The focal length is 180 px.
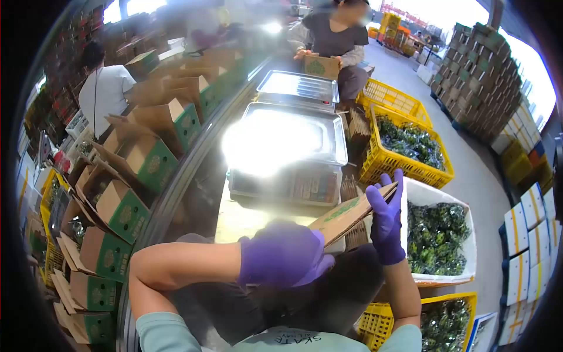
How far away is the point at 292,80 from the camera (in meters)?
0.726

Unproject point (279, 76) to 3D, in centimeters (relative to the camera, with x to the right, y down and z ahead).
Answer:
(-6.4, -48.0, 73.7)

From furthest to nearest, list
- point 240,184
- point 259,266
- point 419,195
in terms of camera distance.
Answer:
point 419,195 > point 240,184 > point 259,266

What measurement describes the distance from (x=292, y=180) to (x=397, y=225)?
308 millimetres

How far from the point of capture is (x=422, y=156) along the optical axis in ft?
2.945

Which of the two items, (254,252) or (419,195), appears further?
(419,195)

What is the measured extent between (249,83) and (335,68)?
1.617 ft

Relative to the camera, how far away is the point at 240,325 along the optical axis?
15.06 inches

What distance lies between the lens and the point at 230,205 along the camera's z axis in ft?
1.615

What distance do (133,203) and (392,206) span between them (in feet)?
1.939

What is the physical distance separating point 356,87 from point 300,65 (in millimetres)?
386

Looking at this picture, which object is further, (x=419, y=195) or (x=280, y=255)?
(x=419, y=195)

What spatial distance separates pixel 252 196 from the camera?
19.54 inches

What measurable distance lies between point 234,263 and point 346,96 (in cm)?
117.0

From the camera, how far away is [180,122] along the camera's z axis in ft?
1.457

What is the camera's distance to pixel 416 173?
808 mm

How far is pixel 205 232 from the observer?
2.529ft

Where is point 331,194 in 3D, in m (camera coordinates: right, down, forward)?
(0.109, 0.040, 0.507)

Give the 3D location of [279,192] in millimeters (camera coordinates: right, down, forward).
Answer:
(-38, 34, 499)

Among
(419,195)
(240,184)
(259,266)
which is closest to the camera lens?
(259,266)

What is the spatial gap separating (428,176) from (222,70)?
1167 mm

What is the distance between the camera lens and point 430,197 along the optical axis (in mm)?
714
